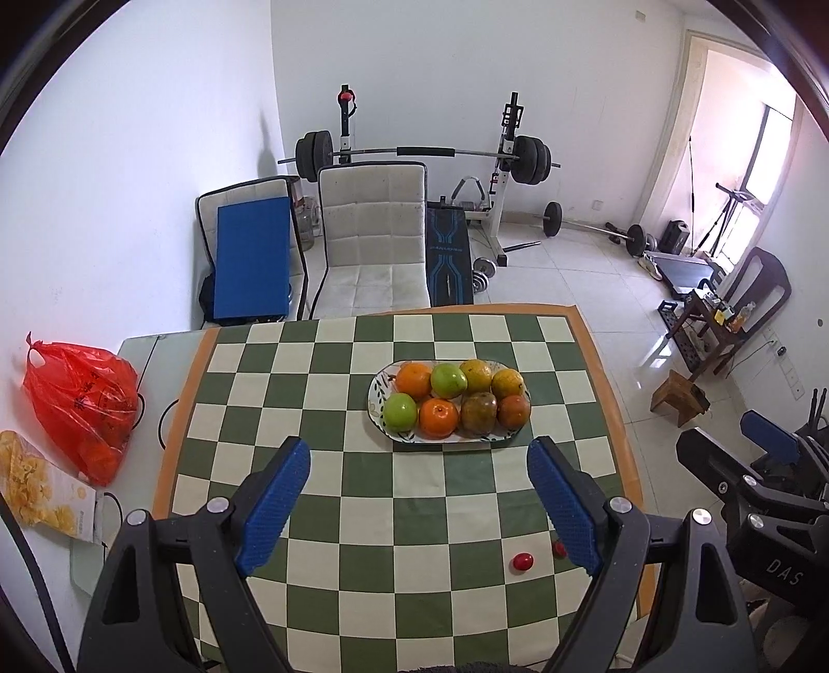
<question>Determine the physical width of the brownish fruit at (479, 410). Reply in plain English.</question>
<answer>Around 5.5 cm, I'd say.</answer>
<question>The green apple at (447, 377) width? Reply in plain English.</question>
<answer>Close to 5.6 cm.</answer>
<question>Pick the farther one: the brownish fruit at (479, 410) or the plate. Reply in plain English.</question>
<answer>Probably the plate.</answer>
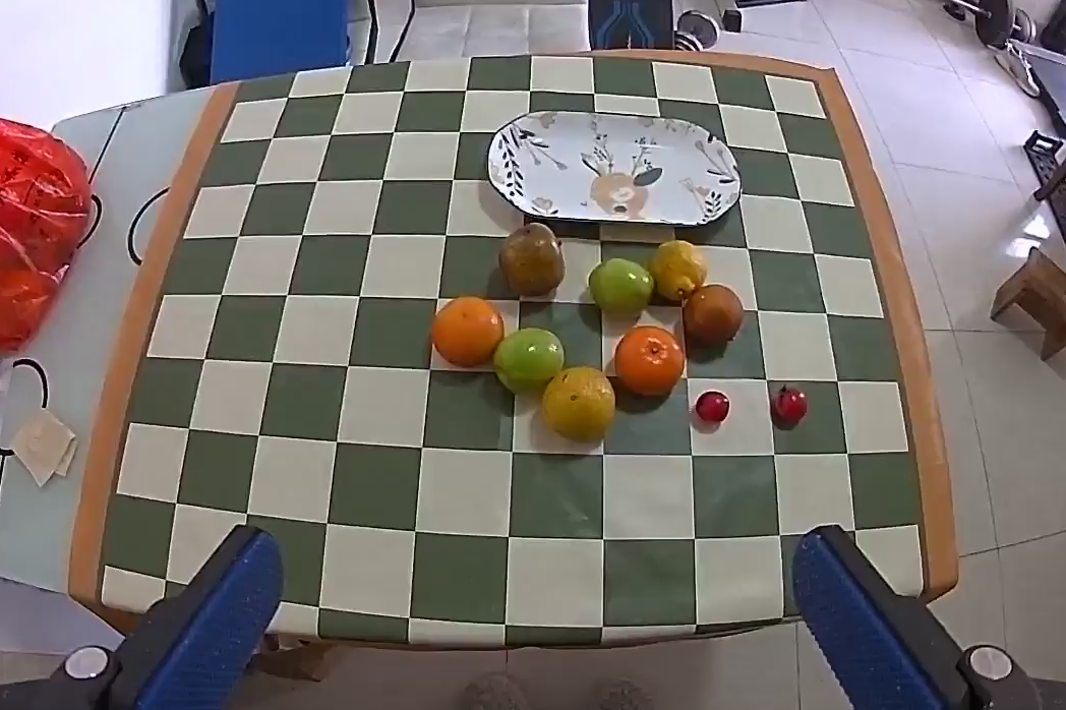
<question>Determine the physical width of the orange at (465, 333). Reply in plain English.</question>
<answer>Around 6.2 cm, I'd say.</answer>
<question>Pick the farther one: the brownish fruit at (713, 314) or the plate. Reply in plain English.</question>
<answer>Probably the plate.</answer>
